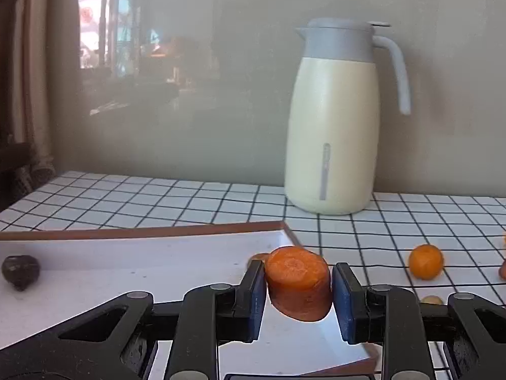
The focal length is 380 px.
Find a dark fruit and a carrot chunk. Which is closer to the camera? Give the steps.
Dark fruit: pixel (20, 269), depth ≈ 28.2 cm
Carrot chunk: pixel (299, 289), depth ≈ 13.2 cm
Compare the depths: 13.2 < 28.2
Answer: carrot chunk
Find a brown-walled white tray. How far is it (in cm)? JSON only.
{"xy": [114, 276], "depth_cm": 34.0}
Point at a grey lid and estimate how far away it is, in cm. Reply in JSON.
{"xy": [339, 41], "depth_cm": 47.3}
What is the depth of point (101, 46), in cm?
60.2
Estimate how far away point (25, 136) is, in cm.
59.5
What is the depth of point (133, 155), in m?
0.66
